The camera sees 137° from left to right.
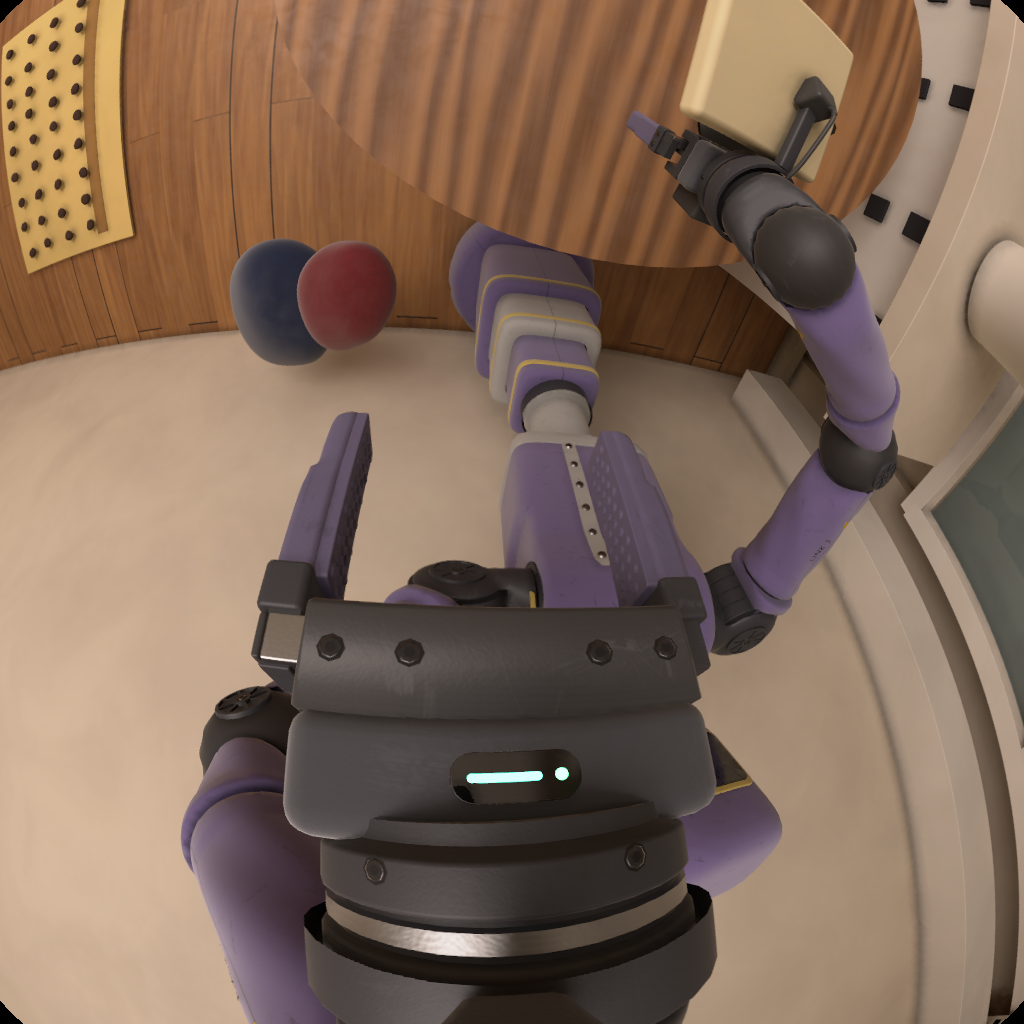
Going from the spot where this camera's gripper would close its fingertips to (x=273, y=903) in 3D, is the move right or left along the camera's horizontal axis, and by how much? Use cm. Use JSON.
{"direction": "left", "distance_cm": 5.4}

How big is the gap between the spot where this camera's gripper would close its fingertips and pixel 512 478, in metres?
0.39

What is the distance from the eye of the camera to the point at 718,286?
1.25m

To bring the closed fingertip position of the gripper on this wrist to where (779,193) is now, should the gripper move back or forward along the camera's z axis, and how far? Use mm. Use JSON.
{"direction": "forward", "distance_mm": 39}

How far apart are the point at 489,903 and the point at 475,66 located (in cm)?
64.0

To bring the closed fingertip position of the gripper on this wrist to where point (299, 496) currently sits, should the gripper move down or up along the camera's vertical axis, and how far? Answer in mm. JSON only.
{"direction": "down", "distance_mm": 18}

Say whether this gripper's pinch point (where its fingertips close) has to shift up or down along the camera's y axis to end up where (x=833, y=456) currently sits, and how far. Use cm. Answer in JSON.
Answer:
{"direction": "up", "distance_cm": 2.8}

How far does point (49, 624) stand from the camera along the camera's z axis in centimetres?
49.2

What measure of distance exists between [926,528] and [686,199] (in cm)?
117.2

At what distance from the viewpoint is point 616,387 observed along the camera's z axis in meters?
1.29

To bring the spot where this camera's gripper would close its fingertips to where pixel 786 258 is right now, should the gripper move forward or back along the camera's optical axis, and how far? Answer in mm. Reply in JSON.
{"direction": "forward", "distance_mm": 37}

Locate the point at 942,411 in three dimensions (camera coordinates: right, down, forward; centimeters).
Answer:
(93.4, -21.8, 56.9)

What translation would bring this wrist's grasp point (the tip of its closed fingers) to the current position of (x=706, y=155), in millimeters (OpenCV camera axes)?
(134, -209, 59)

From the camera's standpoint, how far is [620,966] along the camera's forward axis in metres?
0.03

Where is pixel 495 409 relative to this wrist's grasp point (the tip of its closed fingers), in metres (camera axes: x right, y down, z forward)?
(-0.035, -0.250, 0.982)

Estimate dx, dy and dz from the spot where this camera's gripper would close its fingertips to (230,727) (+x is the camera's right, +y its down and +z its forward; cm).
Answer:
(-12.8, 12.7, 2.9)

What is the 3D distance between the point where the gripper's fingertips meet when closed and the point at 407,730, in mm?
91

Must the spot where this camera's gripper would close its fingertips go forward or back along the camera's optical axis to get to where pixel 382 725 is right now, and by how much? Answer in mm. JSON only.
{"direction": "back", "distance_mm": 73}

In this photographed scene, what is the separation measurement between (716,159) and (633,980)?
0.34 metres

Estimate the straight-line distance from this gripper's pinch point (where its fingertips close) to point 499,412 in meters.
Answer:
1.00
